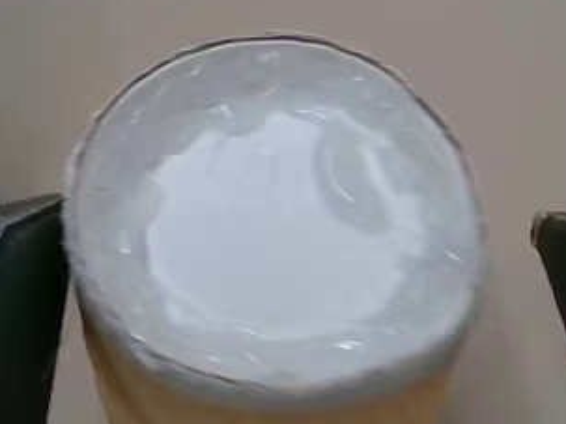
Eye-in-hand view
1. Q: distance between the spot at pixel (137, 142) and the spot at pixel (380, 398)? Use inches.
1.7in
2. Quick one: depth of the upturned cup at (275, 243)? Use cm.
8.9cm
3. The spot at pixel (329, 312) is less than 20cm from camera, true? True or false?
true
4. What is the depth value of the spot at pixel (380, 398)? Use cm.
8.2cm
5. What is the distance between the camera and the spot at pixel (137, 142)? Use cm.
9.6cm
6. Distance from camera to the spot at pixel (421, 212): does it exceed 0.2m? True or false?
false
